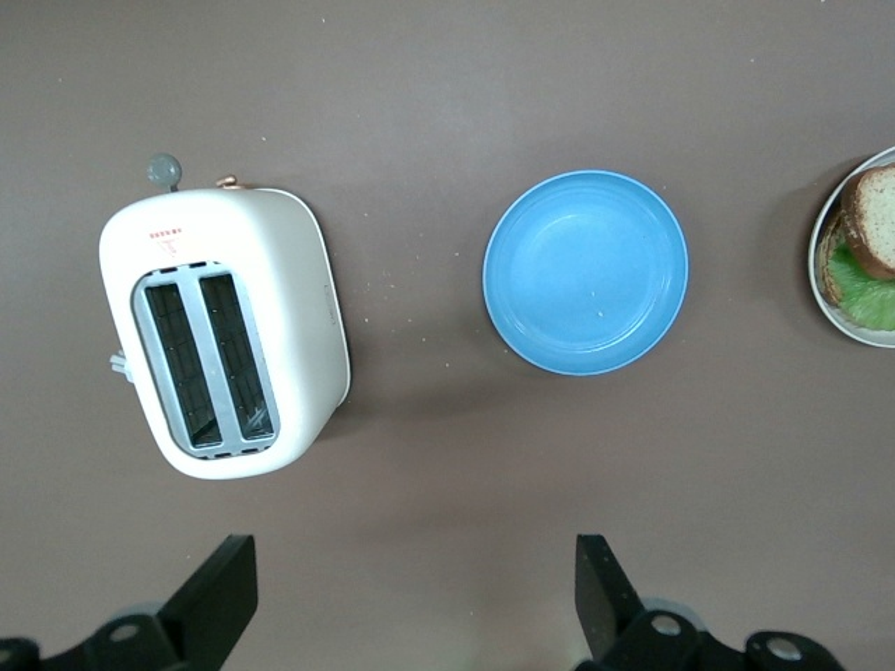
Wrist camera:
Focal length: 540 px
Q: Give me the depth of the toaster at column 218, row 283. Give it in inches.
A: Depth: 16.5 inches.
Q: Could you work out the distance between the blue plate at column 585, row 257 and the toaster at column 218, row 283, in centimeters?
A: Around 33.7 centimeters.
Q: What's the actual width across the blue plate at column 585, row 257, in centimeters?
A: Something like 19.7 centimeters.
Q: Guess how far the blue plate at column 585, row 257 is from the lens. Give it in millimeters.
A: Depth: 538 millimeters.
